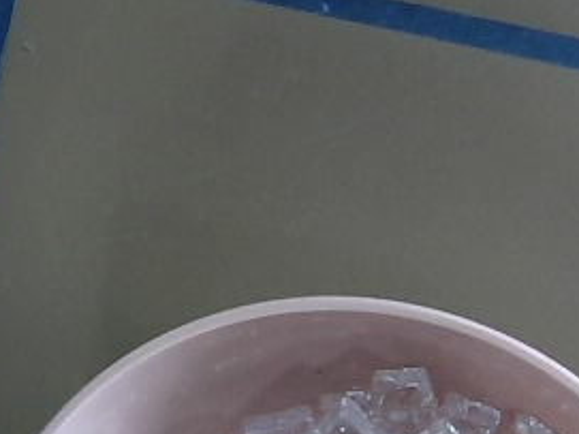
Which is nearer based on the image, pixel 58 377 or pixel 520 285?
pixel 520 285

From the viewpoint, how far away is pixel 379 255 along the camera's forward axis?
0.337 meters

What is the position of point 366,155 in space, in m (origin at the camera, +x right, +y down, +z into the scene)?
(0.026, -0.021, 0.336)

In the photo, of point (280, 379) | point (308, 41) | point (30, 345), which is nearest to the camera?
point (280, 379)

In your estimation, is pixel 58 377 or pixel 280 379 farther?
pixel 58 377

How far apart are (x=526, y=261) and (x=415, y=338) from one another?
0.077 meters

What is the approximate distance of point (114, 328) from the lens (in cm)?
35.6

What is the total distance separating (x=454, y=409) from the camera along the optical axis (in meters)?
0.300

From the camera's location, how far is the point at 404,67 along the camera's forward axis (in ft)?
1.093

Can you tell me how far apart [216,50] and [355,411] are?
0.132 m

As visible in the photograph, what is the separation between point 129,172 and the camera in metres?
0.352

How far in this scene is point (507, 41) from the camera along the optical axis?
1.071 ft

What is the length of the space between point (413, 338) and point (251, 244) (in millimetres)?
92

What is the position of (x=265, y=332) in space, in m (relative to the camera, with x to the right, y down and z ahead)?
(-0.006, 0.032, 0.270)

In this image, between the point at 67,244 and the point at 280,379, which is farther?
the point at 67,244

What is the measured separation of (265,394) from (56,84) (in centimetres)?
13.3

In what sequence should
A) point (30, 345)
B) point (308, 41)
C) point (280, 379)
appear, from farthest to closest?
point (30, 345) > point (308, 41) > point (280, 379)

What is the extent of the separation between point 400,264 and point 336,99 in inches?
2.37

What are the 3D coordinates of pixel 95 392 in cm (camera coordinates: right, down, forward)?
(-5.0, 4.5, 25.8)

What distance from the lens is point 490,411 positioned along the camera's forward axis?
0.299 meters

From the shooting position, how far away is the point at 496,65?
12.89 inches

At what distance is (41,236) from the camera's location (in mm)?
359

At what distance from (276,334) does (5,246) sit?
0.135 m
